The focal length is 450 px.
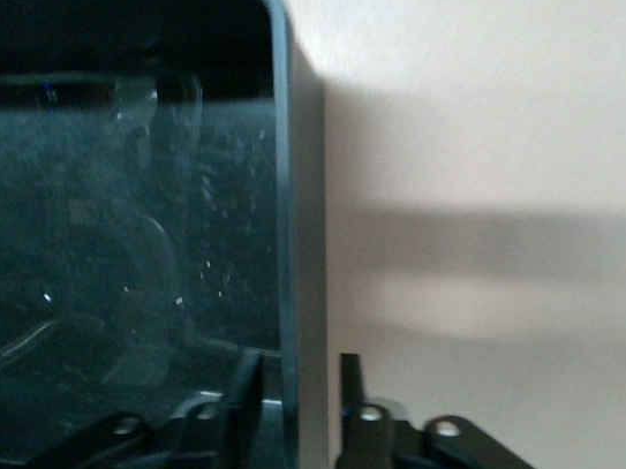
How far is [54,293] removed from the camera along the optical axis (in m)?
0.25

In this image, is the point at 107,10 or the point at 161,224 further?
the point at 161,224

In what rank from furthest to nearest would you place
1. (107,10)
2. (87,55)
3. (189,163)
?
(189,163) → (87,55) → (107,10)

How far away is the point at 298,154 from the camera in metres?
0.11

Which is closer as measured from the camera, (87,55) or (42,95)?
(87,55)

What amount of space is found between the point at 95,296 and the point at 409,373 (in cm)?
17.0

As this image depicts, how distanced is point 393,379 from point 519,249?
0.09 metres

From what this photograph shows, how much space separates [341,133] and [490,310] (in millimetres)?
108

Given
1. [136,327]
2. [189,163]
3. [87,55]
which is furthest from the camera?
[136,327]

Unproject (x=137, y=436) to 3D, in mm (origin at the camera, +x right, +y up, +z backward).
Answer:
(-42, -49, -111)

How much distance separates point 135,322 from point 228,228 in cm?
7.6

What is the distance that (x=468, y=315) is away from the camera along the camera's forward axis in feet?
0.69

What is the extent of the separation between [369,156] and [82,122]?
5.63 inches

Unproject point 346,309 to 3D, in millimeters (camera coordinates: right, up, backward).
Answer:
(17, -37, -220)

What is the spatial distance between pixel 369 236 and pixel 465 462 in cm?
12.3

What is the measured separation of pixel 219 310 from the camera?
23.0 centimetres

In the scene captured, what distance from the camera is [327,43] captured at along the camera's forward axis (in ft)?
0.64

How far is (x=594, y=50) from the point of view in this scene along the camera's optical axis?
17.6 centimetres

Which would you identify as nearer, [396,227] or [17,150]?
[396,227]

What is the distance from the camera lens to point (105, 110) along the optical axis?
0.22 meters

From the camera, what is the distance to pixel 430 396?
222mm

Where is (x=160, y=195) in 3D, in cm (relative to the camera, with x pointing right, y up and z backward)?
(-7.5, 2.0, -22.3)

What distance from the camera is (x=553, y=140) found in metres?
0.19
